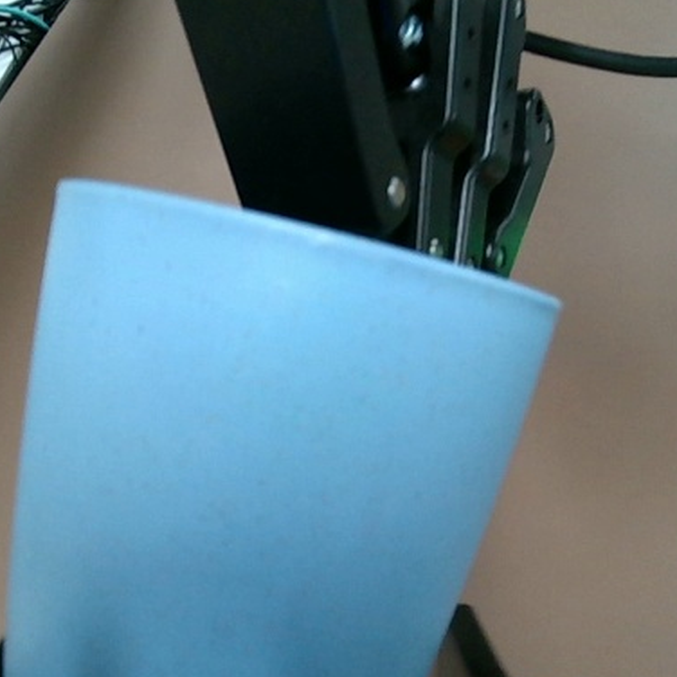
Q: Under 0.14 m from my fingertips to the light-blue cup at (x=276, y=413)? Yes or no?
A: yes
